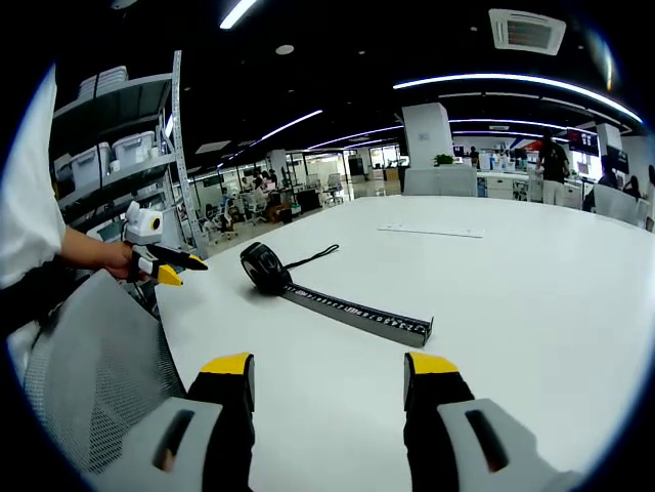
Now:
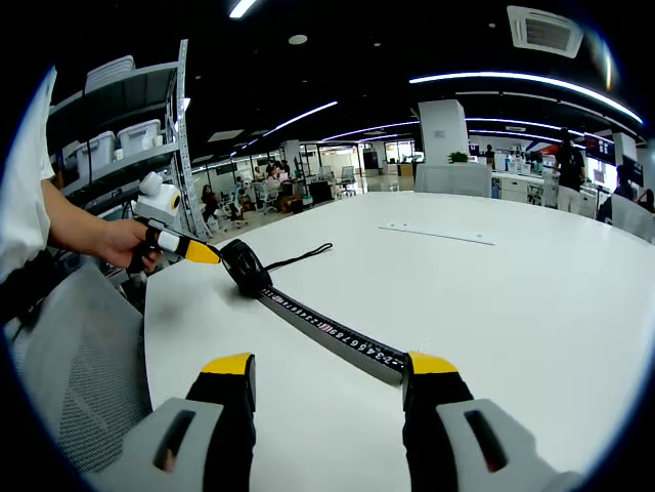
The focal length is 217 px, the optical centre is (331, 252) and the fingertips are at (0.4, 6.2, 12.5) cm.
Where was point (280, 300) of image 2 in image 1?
[304, 294]
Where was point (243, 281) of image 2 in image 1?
[264, 280]
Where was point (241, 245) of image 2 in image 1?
[262, 247]
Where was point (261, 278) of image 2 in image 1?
[282, 276]
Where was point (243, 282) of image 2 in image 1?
[264, 281]
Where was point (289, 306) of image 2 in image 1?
[315, 299]
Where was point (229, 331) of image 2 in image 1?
[254, 326]
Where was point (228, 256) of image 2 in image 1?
[250, 258]
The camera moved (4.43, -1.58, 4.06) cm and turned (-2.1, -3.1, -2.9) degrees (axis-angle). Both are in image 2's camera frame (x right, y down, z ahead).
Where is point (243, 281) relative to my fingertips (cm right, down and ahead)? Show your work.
Same point in image 1: (264, 280)
Lens distortion: too large to triangulate
Estimated depth ≈ 31.9 cm
Right of the camera ≈ -13.9 cm
Down from the camera ≈ 4.5 cm
From the fingertips = (right, down, depth) - fingertips = (-13.9, 4.5, 31.9) - (0.4, 6.2, 12.5) = (-14.3, -1.7, 19.4) cm
Would the fingertips close on that exact spot? no
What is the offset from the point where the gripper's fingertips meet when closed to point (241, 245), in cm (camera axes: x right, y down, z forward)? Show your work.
Same point in image 1: (262, 247)
Lens distortion: too large to triangulate
Estimated depth ≈ 32.1 cm
Right of the camera ≈ -14.3 cm
Down from the camera ≈ -1.1 cm
From the fingertips = (right, down, depth) - fingertips = (-14.3, -1.1, 32.1) - (0.4, 6.2, 12.5) = (-14.7, -7.3, 19.6) cm
Would the fingertips close on that exact spot? no
